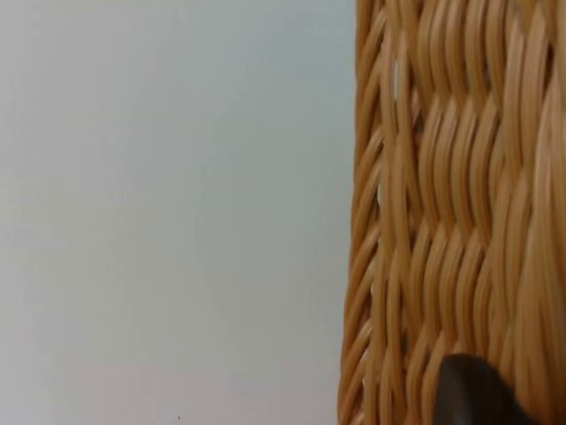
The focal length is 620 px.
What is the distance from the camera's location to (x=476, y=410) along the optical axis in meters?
0.086

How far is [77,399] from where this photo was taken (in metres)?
0.228

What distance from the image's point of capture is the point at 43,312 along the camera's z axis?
0.745ft

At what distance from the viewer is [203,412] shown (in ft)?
0.814

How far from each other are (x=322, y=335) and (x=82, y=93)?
0.143 meters

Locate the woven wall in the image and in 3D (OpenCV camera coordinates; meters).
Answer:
(462,167), at (0.033, -0.008, 0.114)

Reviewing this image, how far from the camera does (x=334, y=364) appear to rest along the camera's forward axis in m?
0.278

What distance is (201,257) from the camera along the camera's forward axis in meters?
0.258

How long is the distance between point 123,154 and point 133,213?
0.94 inches

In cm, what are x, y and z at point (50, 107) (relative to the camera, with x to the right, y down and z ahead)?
(-8.8, -4.0, 23.9)

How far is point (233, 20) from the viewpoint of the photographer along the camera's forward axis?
11.05 inches

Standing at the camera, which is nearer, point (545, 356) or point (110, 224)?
point (545, 356)

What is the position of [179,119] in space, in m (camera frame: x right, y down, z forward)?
(-0.043, -0.039, 0.262)

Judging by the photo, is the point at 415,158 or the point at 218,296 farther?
the point at 218,296

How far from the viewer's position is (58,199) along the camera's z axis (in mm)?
235

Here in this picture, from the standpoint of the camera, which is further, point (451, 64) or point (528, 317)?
point (451, 64)

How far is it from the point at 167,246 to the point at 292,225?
0.058m
